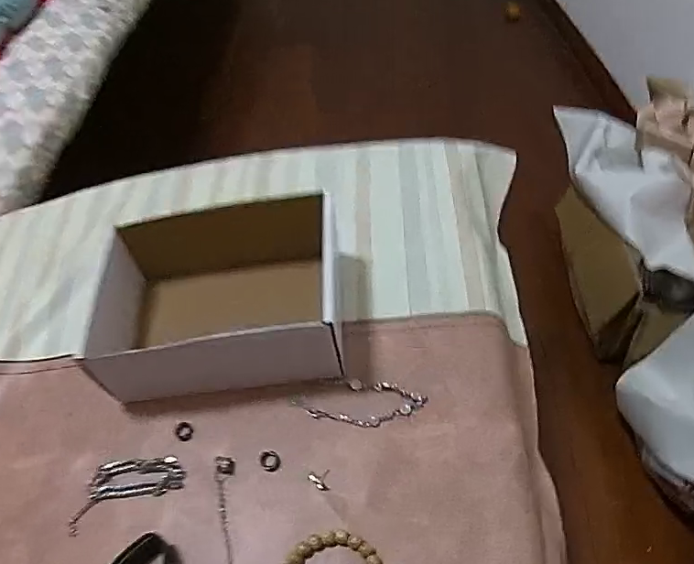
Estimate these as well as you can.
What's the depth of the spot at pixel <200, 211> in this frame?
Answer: 42.4 centimetres
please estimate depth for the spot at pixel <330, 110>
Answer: 135.5 centimetres
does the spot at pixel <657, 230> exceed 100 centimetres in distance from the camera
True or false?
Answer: false
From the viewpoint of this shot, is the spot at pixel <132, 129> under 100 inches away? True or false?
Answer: true
